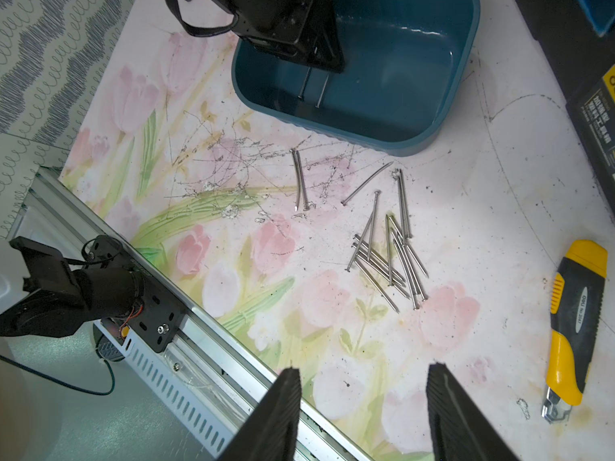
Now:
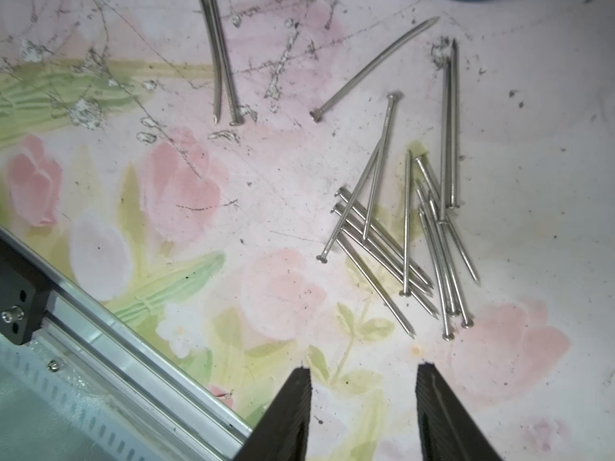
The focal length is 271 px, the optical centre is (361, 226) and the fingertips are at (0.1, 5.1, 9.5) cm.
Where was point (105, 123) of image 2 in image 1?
[239, 215]
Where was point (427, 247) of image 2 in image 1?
[400, 259]
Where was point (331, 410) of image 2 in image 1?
[354, 374]
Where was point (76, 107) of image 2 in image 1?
[225, 209]
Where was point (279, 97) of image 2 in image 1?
[326, 197]
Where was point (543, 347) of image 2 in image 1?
[467, 309]
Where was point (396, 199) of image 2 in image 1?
[382, 238]
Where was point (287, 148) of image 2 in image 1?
[330, 219]
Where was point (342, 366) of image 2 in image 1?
[360, 340]
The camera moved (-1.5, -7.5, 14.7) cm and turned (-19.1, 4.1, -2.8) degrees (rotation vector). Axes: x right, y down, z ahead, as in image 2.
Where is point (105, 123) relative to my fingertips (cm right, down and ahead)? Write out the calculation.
Same point in image 1: (239, 215)
Lens distortion: small
With the camera's turn undone = (239, 215) rotated by (19.1, -4.1, 2.8) degrees = (207, 110)
Shift in x = 207 - 105 = 102 px
Pixels from centre = 207 - 361 = -154 px
Depth = (focal length * move right - pixels from centre * move ahead) / shift = (271 * (-1.5) - (-154) * 14.7) / 102 = (-406.5 - (-2263.8)) / 102 = 1857.3 / 102 = 18.2 cm
Right of the camera ≈ -17.2 cm
Down from the camera ≈ -6.4 cm
Offset = (right, down, depth) - fingertips = (-17.2, -6.4, 18.2) - (0.1, 5.1, 9.5) = (-17.3, -11.5, 8.7) cm
Between the fingers? no
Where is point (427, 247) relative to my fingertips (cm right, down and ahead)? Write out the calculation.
Same point in image 1: (400, 259)
Lens distortion: small
With the camera's turn undone = (400, 259) rotated by (19.1, -4.1, 2.8) degrees = (381, 169)
Shift in y = 169 - 247 = -78 px
Pixels from centre = 169 - 226 = -57 px
Depth = (focal length * move down - pixels from centre * move ahead) / shift = (271 * (-7.5) - (-57) * 14.7) / (-78) = (-2032.5 - (-837.9)) / (-78) = -1194.6 / (-78) = 15.3 cm
Right of the camera = (x - centre x) * depth / focal length = (427 - 361) * 15.3 / 271 = 3.7 cm
Down from the camera = (y - centre y) * depth / focal length = (247 - 226) * 15.3 / 271 = 1.2 cm
Offset = (right, down, depth) - fingertips = (3.7, 1.2, 15.3) - (0.1, 5.1, 9.5) = (3.6, -3.9, 5.8) cm
Between the fingers? no
